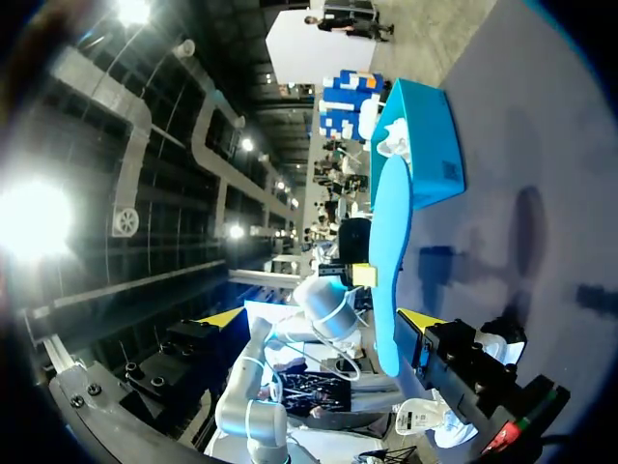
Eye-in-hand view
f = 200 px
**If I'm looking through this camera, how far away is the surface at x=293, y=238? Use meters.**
6.953 m.

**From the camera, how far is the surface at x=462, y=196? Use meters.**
0.377 m.

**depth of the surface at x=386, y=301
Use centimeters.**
19.7 cm.

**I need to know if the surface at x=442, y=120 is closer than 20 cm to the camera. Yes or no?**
No.

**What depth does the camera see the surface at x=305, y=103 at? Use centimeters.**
580.8 cm.

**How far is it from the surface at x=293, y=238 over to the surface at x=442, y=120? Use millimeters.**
6719 mm.

